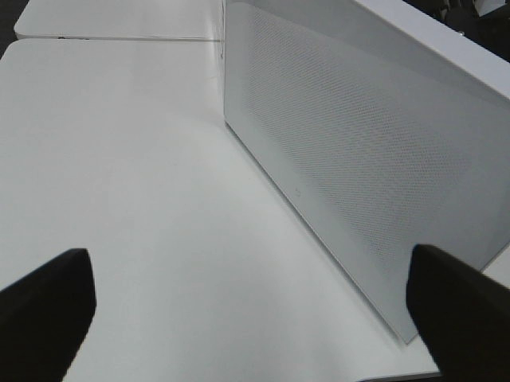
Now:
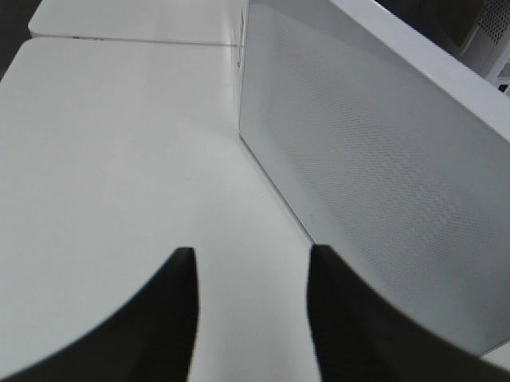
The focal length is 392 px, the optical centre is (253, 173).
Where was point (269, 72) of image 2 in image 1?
[251, 53]
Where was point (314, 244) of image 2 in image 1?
[303, 220]
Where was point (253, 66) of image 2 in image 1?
[235, 49]
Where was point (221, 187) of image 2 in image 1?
[209, 171]
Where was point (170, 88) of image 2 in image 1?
[156, 82]
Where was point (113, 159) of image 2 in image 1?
[101, 149]
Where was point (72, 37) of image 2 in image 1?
[58, 37]
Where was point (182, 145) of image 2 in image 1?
[169, 133]
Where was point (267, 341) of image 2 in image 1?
[259, 313]
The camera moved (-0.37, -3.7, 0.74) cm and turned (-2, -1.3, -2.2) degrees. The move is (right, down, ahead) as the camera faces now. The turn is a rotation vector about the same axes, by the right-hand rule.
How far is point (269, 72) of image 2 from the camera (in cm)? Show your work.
In image 1: (251, 53)
Lens distortion: small
Without the rotation = (251, 53) rotated by (2, 1.3, 2.2) degrees = (265, 38)
Disparity in y = 38 - 72 = -34 px
Pixels from centre = 38 - 173 = -135 px
Depth = (focal length * move down - pixels from centre * move ahead) / disparity = (392 * (-3.7) - (-135) * 0.74) / (-34) = (-1450.4 - (-99.9)) / (-34) = -1350.5 / (-34) = 39.7 cm
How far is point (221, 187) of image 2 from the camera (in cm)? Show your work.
In image 1: (209, 171)
Lens distortion: small
Without the rotation = (209, 171) rotated by (2, 1.3, 2.2) degrees = (218, 156)
Disparity in y = 156 - 187 = -31 px
Pixels from centre = 156 - 173 = -17 px
Depth = (focal length * move down - pixels from centre * move ahead) / disparity = (392 * (-3.7) - (-17) * 0.74) / (-31) = (-1450.4 - (-12.58)) / (-31) = -1437.82 / (-31) = 46.4 cm
